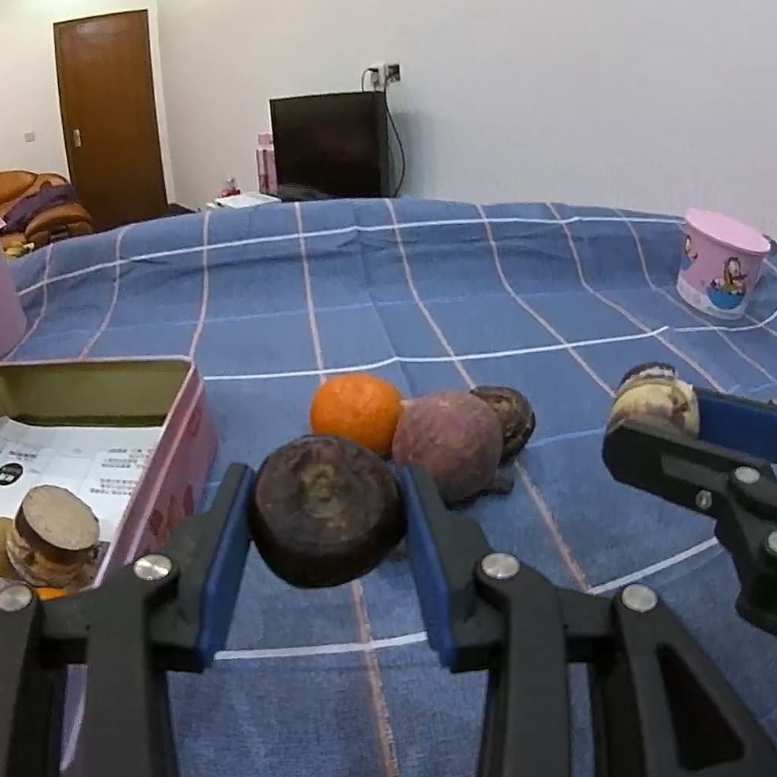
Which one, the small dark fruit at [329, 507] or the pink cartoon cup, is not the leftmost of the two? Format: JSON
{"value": "the pink cartoon cup"}

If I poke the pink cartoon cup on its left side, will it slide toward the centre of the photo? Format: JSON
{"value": "no"}

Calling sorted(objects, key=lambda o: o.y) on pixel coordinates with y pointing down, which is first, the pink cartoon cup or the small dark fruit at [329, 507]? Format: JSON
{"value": "the pink cartoon cup"}

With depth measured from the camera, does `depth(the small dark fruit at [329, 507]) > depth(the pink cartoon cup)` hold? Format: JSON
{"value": "no"}

